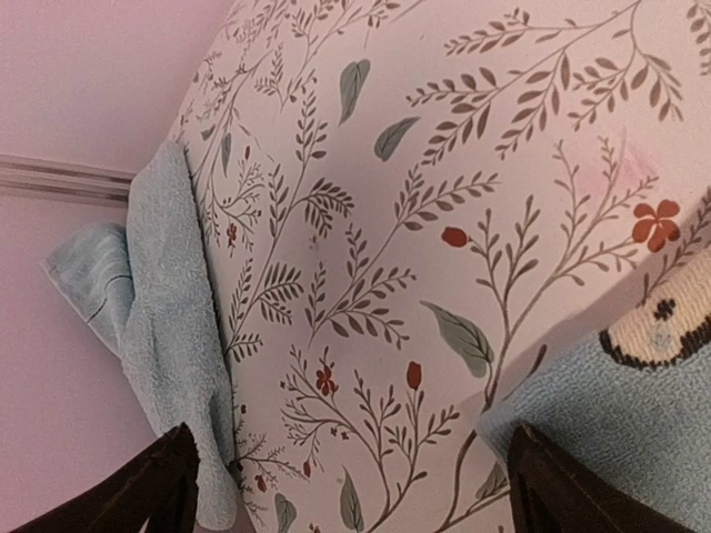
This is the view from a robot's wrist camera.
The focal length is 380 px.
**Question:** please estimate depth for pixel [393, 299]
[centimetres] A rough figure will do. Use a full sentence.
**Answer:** Relative to the camera, pixel [393, 299] sits at a depth of 14 centimetres.

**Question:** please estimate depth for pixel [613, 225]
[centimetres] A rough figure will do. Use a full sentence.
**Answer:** Relative to the camera, pixel [613, 225] sits at a depth of 9 centimetres.

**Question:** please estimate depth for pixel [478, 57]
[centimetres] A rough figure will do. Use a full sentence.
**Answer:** Relative to the camera, pixel [478, 57] sits at a depth of 12 centimetres.

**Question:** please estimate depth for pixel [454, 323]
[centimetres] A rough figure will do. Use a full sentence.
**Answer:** Relative to the camera, pixel [454, 323] sits at a depth of 12 centimetres.

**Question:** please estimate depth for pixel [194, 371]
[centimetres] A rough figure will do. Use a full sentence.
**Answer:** Relative to the camera, pixel [194, 371] sits at a depth of 20 centimetres.

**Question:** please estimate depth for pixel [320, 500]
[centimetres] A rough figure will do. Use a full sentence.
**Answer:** Relative to the camera, pixel [320, 500] sits at a depth of 16 centimetres.

